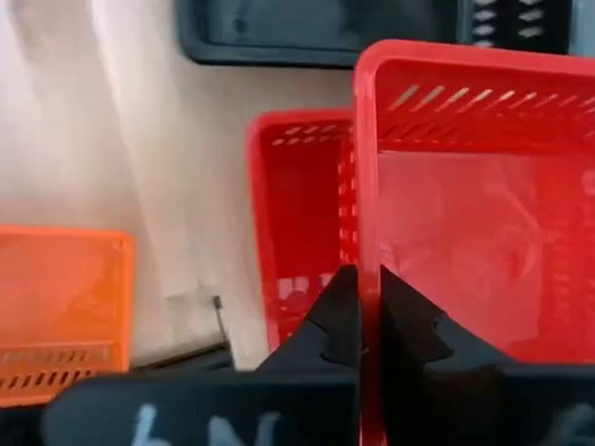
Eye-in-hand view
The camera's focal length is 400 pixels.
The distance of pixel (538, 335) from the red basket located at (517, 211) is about 62 mm.
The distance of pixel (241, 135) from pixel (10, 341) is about 233 mm.
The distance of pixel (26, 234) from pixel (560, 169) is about 345 mm.
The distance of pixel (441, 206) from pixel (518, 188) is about 42 mm.
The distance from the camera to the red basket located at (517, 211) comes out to 187 mm.
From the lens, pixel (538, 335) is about 189 mm away.
